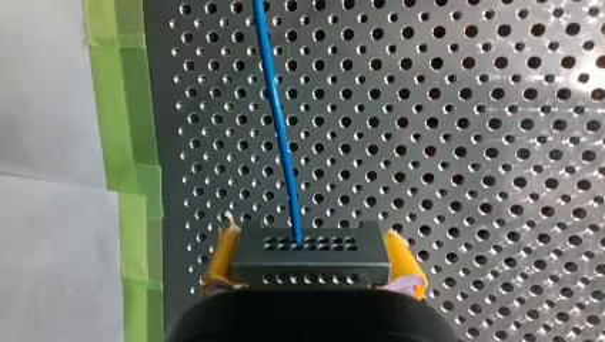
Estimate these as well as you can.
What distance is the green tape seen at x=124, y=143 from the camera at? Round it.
The green tape seen at x=124, y=143 is at a depth of 36 centimetres.
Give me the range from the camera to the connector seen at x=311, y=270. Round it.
Measured from the camera, the connector seen at x=311, y=270 is 11 centimetres away.
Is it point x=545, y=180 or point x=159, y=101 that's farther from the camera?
As for point x=545, y=180 and point x=159, y=101, the farther away is point x=159, y=101.
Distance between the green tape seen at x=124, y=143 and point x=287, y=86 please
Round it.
Straight-line distance, the green tape seen at x=124, y=143 to point x=287, y=86: 15 centimetres.
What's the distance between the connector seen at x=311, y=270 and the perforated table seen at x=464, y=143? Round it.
distance from the connector seen at x=311, y=270 to the perforated table seen at x=464, y=143 is roughly 23 centimetres
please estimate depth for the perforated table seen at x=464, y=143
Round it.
In this image, the depth of the perforated table seen at x=464, y=143 is roughly 30 centimetres.
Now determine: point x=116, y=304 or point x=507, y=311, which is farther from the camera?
Of the two, point x=116, y=304 and point x=507, y=311, the farther is point x=116, y=304.
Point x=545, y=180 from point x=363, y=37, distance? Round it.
The straight-line distance between point x=545, y=180 and point x=363, y=37 is 16 centimetres.
